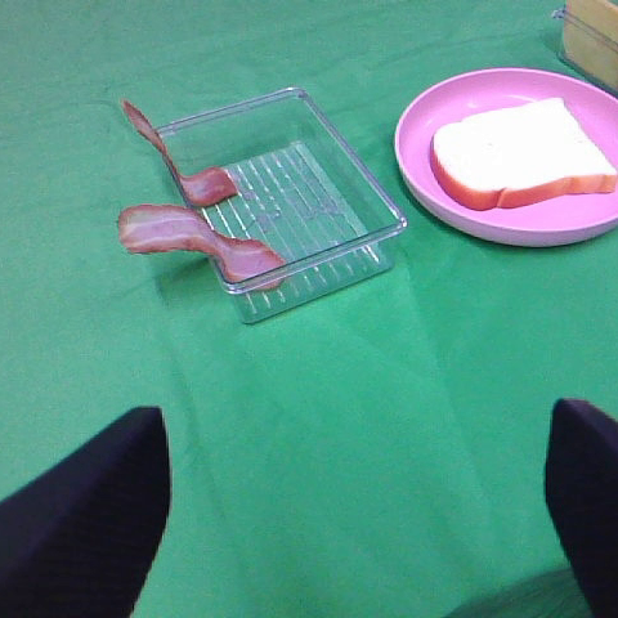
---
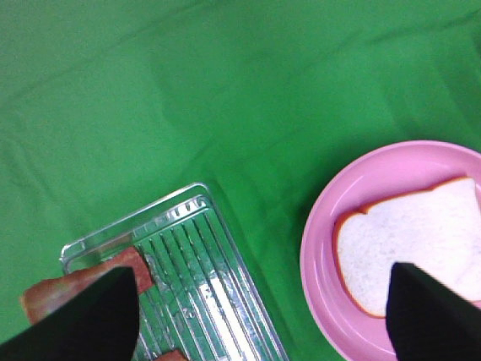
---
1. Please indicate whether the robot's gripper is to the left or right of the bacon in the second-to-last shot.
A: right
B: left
A
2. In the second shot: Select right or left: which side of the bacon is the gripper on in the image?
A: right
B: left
A
